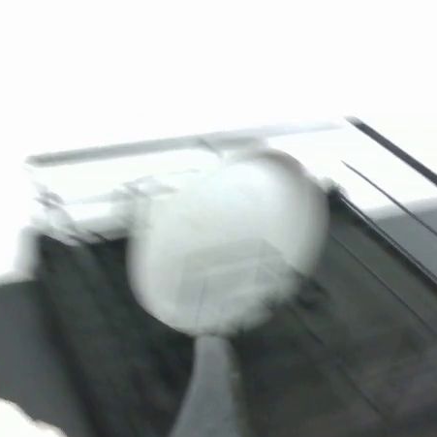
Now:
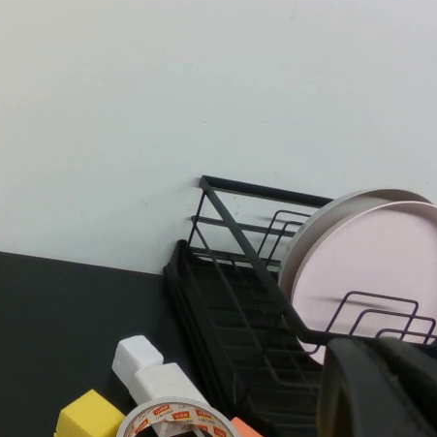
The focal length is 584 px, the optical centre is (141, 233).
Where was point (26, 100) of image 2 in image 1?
out of view
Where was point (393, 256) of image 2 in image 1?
[252, 217]
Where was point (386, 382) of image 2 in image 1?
on the gripper
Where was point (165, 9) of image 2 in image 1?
out of view
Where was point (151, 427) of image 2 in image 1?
out of view
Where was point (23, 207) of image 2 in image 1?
out of view
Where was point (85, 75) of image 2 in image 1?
out of view
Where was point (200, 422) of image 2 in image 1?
out of view
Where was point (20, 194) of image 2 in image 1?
out of view
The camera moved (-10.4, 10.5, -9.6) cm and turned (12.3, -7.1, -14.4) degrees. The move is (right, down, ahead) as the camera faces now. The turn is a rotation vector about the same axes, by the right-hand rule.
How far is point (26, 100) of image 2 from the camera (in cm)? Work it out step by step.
Same point in image 1: out of view, so can't triangulate
Depth by eye ≈ 61.7 cm
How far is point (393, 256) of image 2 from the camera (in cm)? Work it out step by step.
Same point in image 1: (252, 217)
Lens distortion: small
With the camera's turn undone = (252, 217) rotated by (-12.3, 7.1, 14.4) degrees = (316, 384)
Shift in y = 384 - 256 = 128 px
Pixels from centre = 384 - 233 = 151 px
Depth = (focal length · move down - pixels from centre · move ahead) / shift = (584 · 10.5 - 151 · (-9.6)) / 128 = (6132 - (-1449.6)) / 128 = 7581.6 / 128 = 59.2 cm
